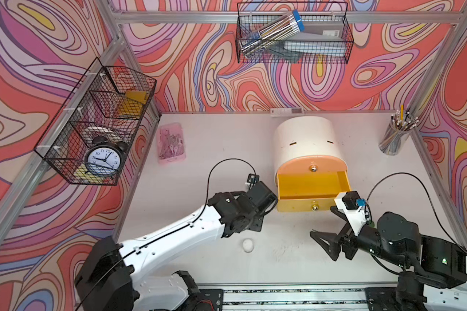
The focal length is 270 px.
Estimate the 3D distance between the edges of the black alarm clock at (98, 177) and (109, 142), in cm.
9.1
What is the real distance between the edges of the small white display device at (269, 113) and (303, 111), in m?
0.156
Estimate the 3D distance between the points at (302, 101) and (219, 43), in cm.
44.2
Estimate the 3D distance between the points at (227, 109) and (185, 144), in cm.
25.9
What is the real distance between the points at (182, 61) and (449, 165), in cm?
111.0
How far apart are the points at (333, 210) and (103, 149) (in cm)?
61.5
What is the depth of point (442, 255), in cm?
50.9
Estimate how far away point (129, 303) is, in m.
0.425
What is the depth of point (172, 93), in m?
1.176
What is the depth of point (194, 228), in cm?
49.9
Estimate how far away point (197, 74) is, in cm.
111.2
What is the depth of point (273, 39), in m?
0.812
